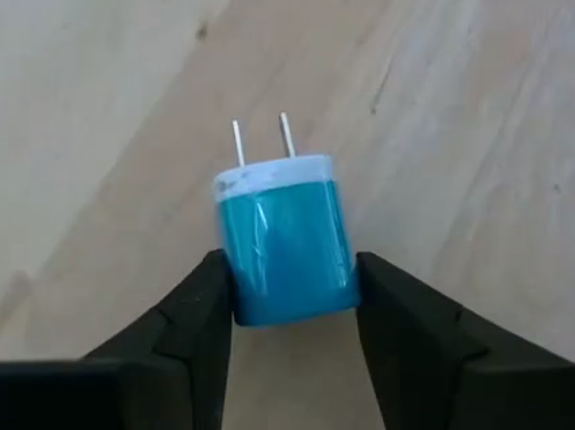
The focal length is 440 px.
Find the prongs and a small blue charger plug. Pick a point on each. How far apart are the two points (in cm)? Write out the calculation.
Prongs: at (288, 137), depth: about 12.0 cm
Small blue charger plug: at (280, 248), depth: about 8.8 cm
Gap in the image plane: about 2.7 cm
Depth gap = 12.0 - 8.8 = 3.2 cm
Straight-line distance = sqrt(gap in the image plane^2 + depth gap^2) = sqrt(2.7^2 + 3.2^2) = 4.2 cm
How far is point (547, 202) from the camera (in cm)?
11.3
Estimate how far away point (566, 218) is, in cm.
11.2
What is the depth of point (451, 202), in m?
0.115
